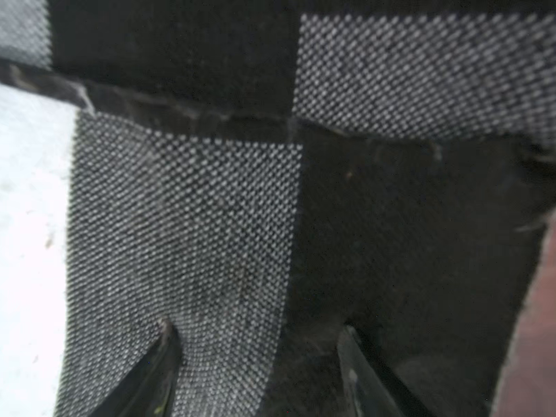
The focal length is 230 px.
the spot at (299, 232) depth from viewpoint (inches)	3
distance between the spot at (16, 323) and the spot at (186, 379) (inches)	3
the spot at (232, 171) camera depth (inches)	3
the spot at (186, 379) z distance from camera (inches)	4
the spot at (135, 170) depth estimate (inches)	3
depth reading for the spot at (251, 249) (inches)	3
